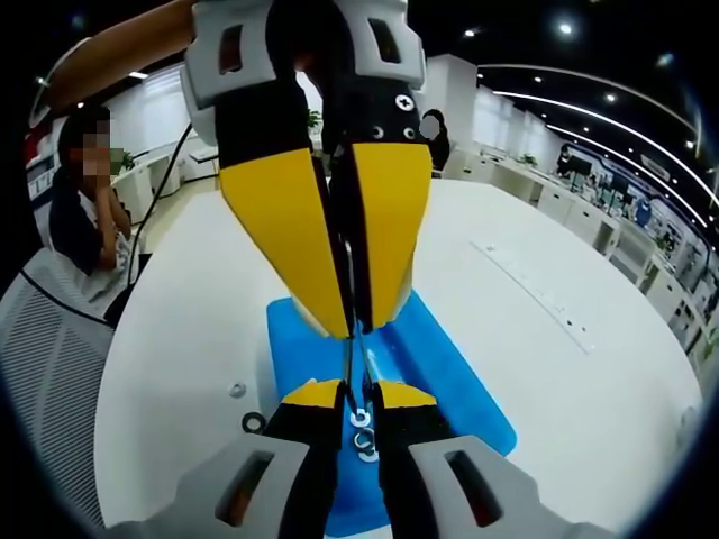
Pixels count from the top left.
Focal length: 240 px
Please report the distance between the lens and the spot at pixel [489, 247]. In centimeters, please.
39.6 cm, roughly.

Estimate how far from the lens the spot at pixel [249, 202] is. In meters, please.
Looks like 0.044 m.

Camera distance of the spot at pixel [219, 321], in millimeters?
That's 214 mm.

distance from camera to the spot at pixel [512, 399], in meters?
About 0.164 m from the camera.

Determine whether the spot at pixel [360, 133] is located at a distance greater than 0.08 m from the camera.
No.

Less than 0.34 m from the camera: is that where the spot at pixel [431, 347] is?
Yes.

